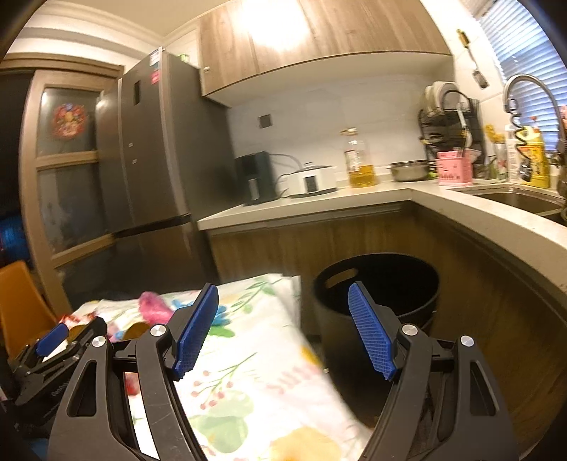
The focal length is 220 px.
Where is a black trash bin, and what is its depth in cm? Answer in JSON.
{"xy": [400, 282], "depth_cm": 40.4}
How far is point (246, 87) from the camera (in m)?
1.107
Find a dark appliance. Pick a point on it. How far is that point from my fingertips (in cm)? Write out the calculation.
Where the fingertips would meet: at (284, 292), depth ~ 12.9 cm
Dark appliance: at (254, 170), depth ~ 124.5 cm
Forward = object depth - fingertip depth = 124.5 - 12.9 = 111.6 cm
Right of the fingertips ~ -16.2 cm
Down from the fingertips ~ -39.9 cm
Straight-line distance = sqrt(forward**2 + right**2 + down**2) = sqrt(111.6**2 + (-16.2)**2 + (-39.9)**2) = 119.6 cm
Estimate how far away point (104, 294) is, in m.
1.063
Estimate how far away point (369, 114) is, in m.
1.195
